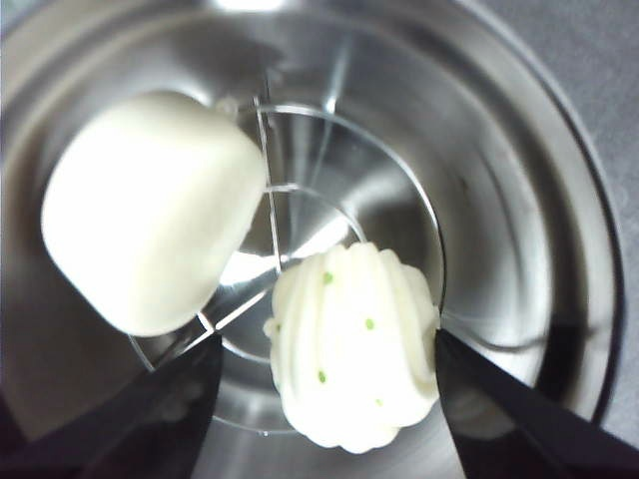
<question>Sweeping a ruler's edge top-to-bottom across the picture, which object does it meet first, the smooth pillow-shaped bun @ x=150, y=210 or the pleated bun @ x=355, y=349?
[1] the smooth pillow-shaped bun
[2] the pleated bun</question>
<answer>[1] the smooth pillow-shaped bun</answer>
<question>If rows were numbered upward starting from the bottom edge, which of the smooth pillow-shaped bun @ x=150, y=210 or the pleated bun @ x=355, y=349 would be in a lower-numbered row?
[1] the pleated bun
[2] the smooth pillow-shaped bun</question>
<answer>[1] the pleated bun</answer>
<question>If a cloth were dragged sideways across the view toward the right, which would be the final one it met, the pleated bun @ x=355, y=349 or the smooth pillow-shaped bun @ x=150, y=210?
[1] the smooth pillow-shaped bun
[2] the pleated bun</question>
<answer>[2] the pleated bun</answer>
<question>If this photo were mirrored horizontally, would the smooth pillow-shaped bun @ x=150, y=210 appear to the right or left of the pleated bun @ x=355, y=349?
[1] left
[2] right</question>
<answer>[2] right</answer>
